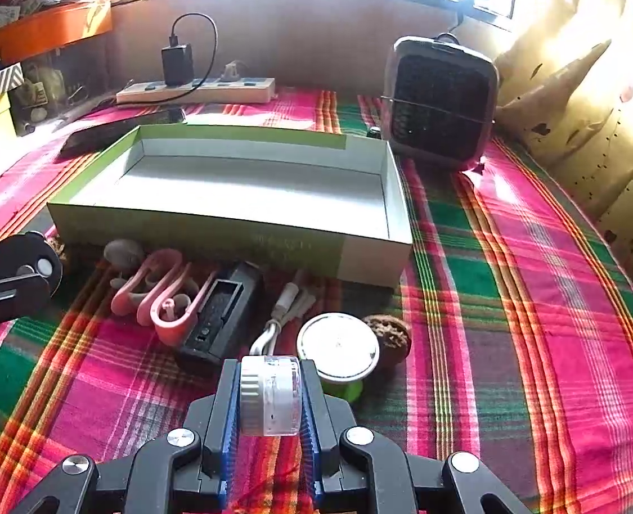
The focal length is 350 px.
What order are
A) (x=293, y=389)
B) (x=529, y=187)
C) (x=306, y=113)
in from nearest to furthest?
1. (x=293, y=389)
2. (x=529, y=187)
3. (x=306, y=113)

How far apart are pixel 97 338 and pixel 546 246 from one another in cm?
36.2

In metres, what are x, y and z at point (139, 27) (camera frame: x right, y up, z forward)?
(-0.338, 0.488, 0.532)

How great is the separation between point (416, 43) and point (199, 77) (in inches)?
18.75

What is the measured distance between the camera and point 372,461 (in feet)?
0.227

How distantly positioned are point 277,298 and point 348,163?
0.554ft

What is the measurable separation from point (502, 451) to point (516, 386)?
42mm

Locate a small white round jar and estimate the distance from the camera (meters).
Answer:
(270, 394), 0.096 meters

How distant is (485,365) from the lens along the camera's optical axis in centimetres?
17.3

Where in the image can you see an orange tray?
[48,27]

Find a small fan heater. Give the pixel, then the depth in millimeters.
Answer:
(439,103), 309 millimeters

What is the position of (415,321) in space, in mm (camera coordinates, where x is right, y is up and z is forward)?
(58, -36, 192)

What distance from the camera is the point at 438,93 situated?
0.999 ft

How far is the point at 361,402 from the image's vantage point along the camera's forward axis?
0.151 metres

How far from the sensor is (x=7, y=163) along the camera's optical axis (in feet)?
1.091

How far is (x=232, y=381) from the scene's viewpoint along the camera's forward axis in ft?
0.326

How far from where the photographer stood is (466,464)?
0.219 feet

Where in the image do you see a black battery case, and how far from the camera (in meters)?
(218, 319), 0.154 meters

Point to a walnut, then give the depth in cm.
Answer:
(387,335), 15.6 cm

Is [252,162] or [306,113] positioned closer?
[252,162]

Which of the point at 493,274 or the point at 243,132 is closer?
the point at 493,274

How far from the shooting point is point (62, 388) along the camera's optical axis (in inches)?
5.13

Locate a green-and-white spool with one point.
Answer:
(338, 351)
